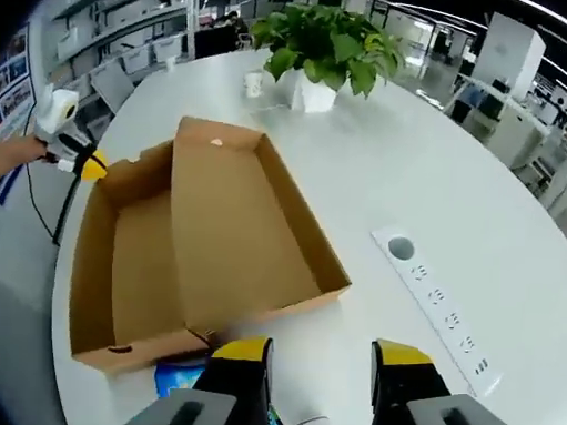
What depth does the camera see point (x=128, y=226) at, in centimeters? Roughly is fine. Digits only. 33
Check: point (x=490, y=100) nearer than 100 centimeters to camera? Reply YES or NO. NO
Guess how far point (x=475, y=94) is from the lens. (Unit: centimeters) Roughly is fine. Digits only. 238
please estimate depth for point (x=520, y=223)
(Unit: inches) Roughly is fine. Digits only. 13
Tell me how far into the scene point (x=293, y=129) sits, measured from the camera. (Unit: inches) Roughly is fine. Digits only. 21
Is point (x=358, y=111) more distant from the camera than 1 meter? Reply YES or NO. NO
